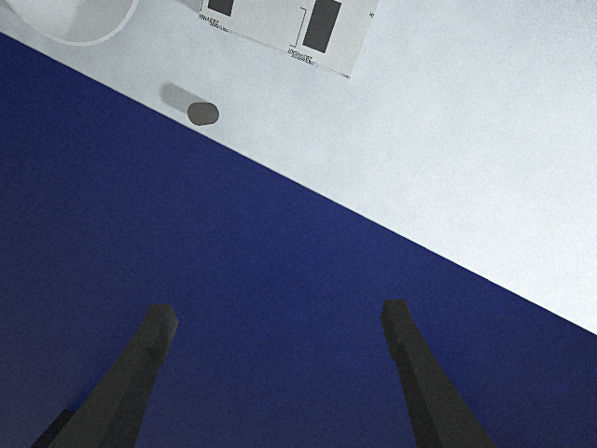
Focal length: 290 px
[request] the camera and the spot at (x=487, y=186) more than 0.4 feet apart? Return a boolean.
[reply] true
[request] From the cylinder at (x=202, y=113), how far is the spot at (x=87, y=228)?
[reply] 4.9 feet
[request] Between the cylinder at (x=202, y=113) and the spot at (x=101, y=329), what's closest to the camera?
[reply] the cylinder at (x=202, y=113)
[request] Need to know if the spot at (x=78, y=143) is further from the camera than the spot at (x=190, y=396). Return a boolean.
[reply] false
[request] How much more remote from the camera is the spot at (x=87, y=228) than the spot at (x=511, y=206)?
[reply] 3.7 feet
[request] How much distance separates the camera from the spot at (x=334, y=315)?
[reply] 4.8 feet
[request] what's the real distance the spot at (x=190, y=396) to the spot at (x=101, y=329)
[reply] 2.3 feet
